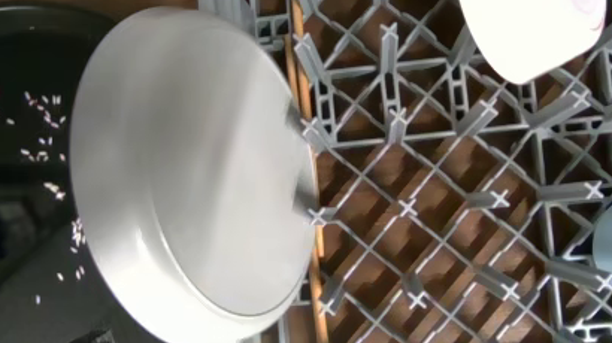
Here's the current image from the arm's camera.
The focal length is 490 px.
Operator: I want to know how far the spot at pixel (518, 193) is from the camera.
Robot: 13.7 in.
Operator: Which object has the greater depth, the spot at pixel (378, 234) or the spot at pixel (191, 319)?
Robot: The spot at pixel (378, 234).
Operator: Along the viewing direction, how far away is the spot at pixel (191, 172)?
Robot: 9.3 in.
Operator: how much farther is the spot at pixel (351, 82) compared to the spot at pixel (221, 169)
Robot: 4.5 in.
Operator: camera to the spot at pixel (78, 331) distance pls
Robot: 15.6 in.
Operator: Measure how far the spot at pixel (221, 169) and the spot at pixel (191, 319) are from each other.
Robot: 3.0 in.
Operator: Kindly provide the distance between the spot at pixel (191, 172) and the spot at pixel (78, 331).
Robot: 9.5 in.
